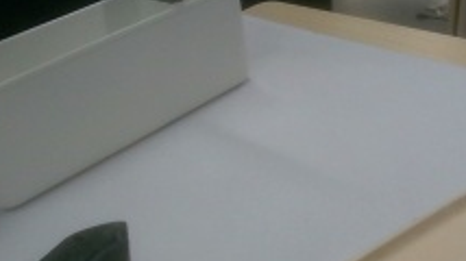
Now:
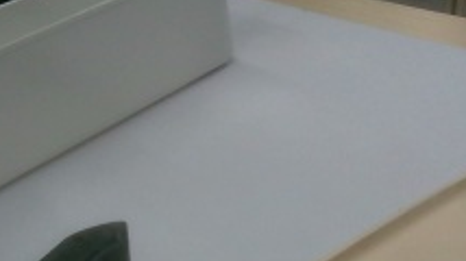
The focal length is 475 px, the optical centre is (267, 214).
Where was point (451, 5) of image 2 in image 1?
[453, 26]
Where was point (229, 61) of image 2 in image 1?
[245, 81]
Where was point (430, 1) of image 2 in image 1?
[431, 22]
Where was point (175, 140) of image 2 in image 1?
[195, 155]
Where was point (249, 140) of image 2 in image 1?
[266, 155]
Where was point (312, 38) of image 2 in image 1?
[324, 58]
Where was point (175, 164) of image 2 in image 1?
[196, 178]
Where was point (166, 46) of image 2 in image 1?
[186, 67]
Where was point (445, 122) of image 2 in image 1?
[454, 138]
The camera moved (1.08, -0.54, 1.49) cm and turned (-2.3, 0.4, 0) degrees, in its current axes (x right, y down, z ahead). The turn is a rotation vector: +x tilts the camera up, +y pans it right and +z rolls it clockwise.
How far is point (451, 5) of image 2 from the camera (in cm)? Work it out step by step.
Same point in image 1: (453, 26)
Lens distortion: small
With the camera's turn undone = (453, 26) rotated by (2.3, -0.4, 0) degrees = (452, 4)
Shift in x = 452 - 451 = 1 px, too small to triangulate
Depth: about 174.3 cm
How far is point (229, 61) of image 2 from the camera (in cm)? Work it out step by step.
Same point in image 1: (245, 81)
Lens distortion: small
With the camera's turn undone = (245, 81) rotated by (2.3, -0.4, 0) degrees = (241, 60)
Shift in x = 241 - 229 = 12 px
Pixels from centre = 241 - 267 = -26 px
Depth = (focal length * move right - pixels from centre * move ahead) / shift = (475 * 1.08 - (-26) * 1.49) / 12 = (513 - (-38.74)) / 12 = 551.74 / 12 = 46.0 cm
